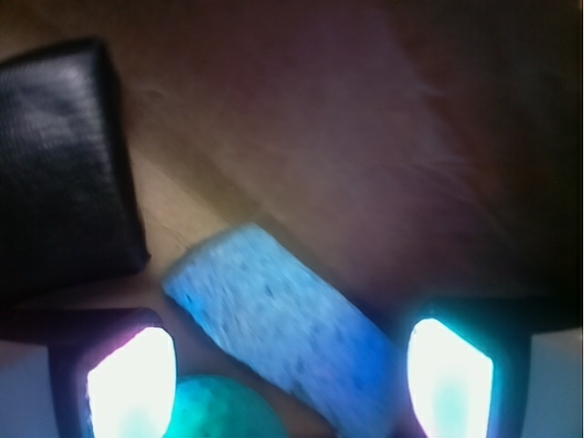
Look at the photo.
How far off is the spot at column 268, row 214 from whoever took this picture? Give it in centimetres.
Around 9.2 centimetres.
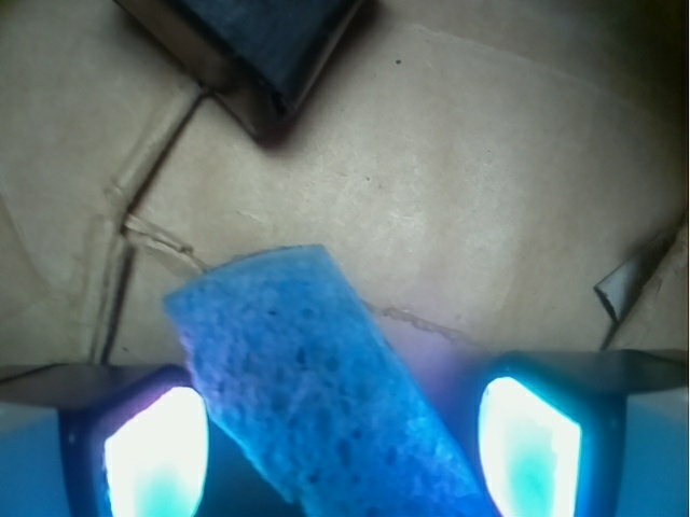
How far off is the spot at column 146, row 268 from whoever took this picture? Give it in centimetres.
Around 6.8 centimetres.
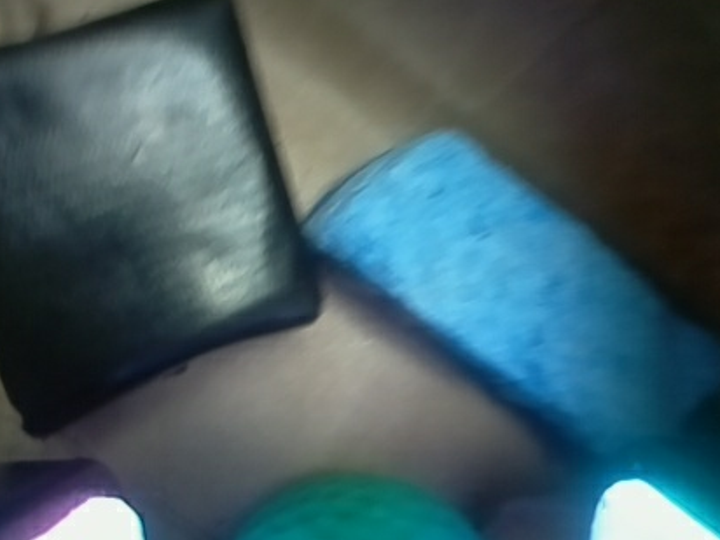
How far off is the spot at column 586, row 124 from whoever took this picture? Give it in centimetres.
Around 11.3 centimetres.
